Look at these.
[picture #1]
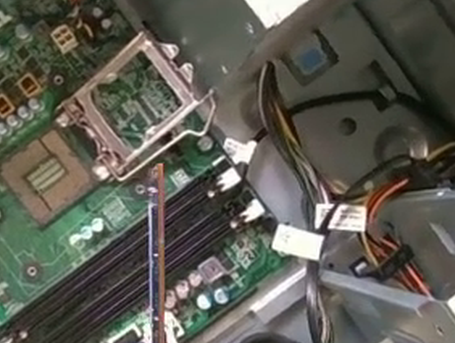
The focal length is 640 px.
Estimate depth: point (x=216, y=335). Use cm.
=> 36.1 cm
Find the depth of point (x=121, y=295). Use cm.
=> 33.9 cm
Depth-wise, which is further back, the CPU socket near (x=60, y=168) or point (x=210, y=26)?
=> The CPU socket near (x=60, y=168)
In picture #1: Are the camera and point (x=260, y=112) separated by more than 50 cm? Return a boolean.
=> False
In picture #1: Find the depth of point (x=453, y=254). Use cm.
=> 31.5 cm
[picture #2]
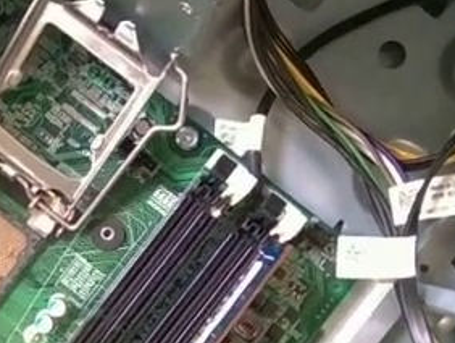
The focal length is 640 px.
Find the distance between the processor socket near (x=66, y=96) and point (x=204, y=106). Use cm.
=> 5.0 cm
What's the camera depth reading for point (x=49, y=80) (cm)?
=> 22.2 cm
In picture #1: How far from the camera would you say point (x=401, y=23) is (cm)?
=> 36.4 cm
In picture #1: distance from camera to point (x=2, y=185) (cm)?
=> 33.9 cm
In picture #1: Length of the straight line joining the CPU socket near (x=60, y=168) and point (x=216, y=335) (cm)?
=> 12.9 cm
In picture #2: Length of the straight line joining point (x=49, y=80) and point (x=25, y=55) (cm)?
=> 1.8 cm
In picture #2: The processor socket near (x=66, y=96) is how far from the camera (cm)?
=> 22.3 cm
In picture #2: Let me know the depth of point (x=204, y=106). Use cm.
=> 24.0 cm
